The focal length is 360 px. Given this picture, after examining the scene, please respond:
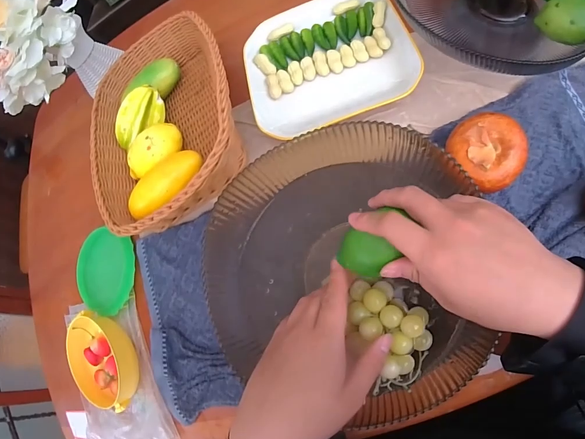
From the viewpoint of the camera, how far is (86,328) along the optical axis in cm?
42.7

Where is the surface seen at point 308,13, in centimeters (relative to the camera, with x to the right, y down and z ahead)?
(0.9, -27.2, 42.3)

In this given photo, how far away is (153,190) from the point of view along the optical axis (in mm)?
393

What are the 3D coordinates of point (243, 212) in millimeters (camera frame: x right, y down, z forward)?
(-49, -7, 355)

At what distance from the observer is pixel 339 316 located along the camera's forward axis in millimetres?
272

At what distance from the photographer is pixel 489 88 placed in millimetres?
343

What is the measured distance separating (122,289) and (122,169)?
16.1cm

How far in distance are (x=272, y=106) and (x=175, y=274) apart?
0.24 m

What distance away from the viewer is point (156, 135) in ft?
1.36

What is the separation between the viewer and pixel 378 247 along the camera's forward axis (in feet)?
0.90

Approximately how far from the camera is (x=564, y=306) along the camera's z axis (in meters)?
0.18

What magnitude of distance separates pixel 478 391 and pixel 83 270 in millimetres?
540

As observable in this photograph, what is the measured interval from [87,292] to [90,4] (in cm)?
70.3

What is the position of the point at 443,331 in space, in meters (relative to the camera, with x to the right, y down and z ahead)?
(0.129, 0.102, 0.288)

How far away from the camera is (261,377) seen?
0.26m

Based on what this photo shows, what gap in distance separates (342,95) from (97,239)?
398 mm

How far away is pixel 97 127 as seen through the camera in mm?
447
